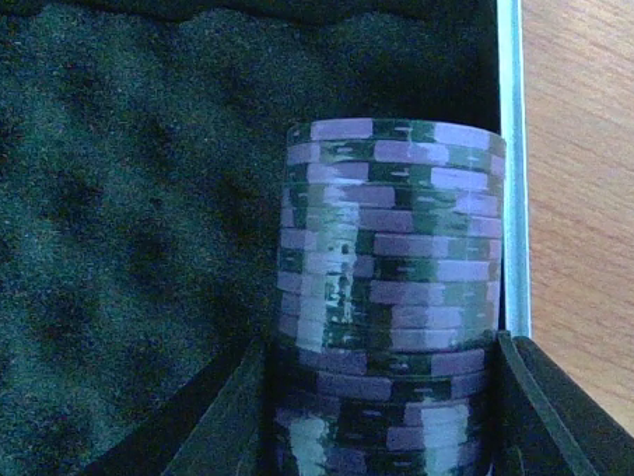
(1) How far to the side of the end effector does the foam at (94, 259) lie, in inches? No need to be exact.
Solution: The arm's lateral step to align the jaws with the foam at (94, 259) is 2 inches left.
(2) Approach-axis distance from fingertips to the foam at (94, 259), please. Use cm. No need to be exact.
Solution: Moving straight along its axis, the tool tip reaches the level of the foam at (94, 259) after 2 centimeters.
